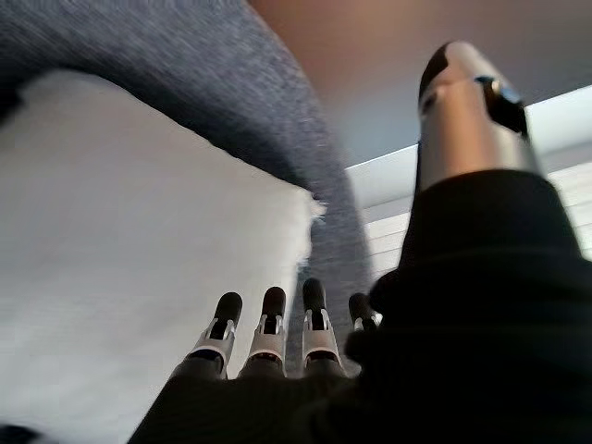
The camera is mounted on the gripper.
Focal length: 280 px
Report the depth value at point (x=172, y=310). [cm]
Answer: Approximately 24.7 centimetres.
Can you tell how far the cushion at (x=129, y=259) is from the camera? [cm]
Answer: Approximately 24.4 centimetres.
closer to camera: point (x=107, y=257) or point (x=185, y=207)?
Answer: Point (x=107, y=257).
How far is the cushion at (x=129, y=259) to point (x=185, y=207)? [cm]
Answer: Approximately 7.2 centimetres.
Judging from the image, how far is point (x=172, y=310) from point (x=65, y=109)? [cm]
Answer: Approximately 24.0 centimetres.
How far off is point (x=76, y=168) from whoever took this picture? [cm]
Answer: Approximately 26.1 centimetres.
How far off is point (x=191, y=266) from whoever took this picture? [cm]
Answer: Approximately 26.8 centimetres.
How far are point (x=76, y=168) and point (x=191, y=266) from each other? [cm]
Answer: Approximately 13.6 centimetres.
